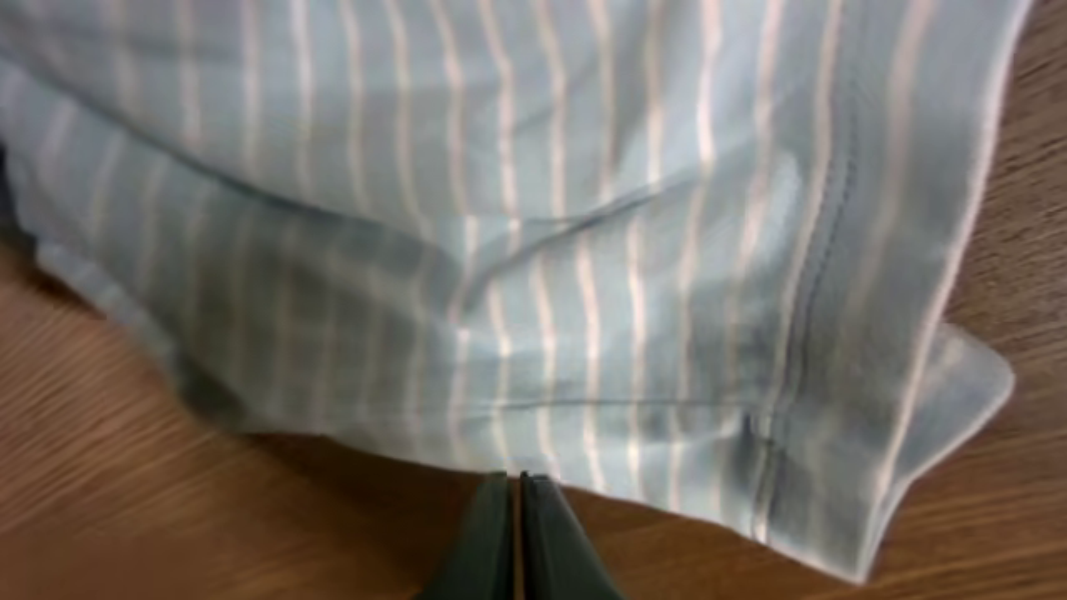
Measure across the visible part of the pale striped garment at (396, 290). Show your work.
True size ~ 21.1 cm
Edge pixels: (77, 290), (947, 290)
Size in pixels = 947 - 77 = 870 px
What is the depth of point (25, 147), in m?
0.136
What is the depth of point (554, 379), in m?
0.128
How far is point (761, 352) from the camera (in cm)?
11.7
